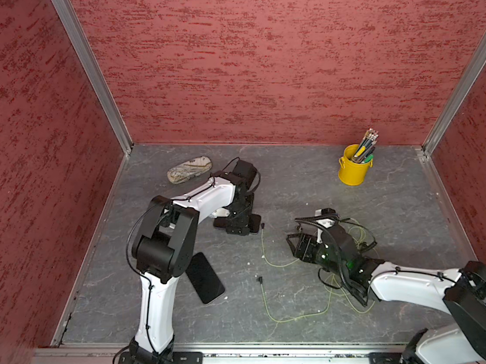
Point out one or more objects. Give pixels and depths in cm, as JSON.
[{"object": "purple-edged smartphone", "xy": [210, 286], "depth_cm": 91.3}, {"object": "pens in cup", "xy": [364, 152], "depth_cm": 104.7}, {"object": "yellow pen cup", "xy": [352, 173], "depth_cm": 109.5}]
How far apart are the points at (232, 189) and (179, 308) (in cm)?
38.2
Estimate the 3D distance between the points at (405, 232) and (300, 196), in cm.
35.5
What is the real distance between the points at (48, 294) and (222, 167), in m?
0.638
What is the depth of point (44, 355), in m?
0.789
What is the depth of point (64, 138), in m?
0.885
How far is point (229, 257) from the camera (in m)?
0.943
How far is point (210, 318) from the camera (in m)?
0.835
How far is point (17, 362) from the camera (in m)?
0.722
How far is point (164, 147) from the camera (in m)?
1.234
